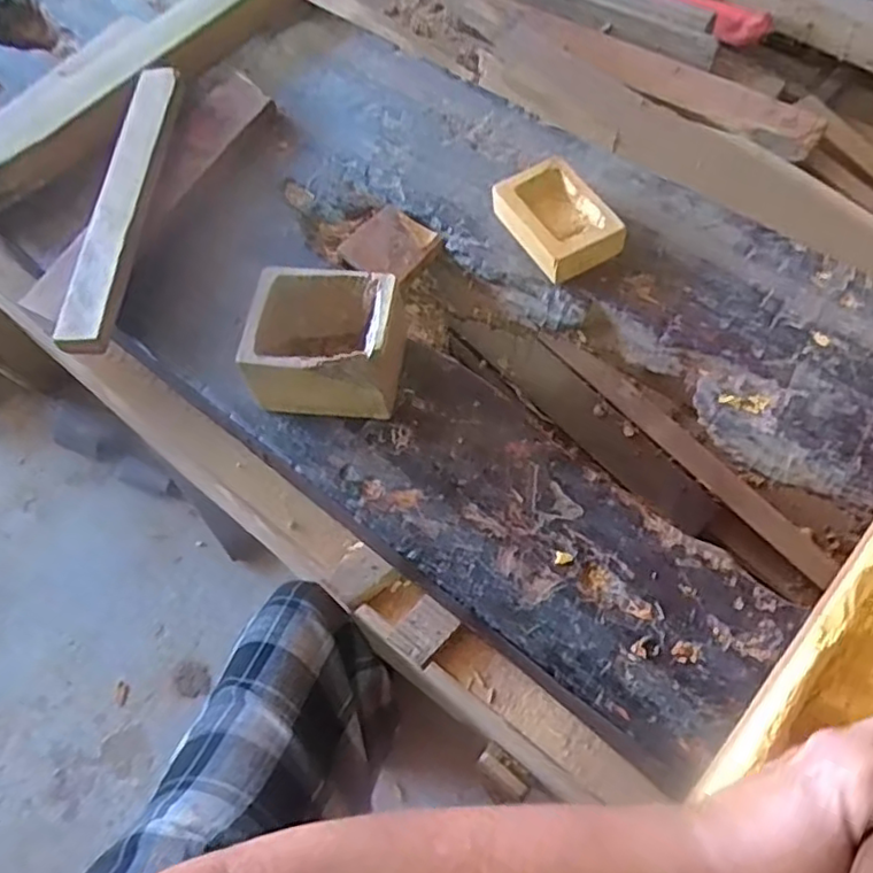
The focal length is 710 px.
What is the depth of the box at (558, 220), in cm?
55.8
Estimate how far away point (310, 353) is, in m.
0.467
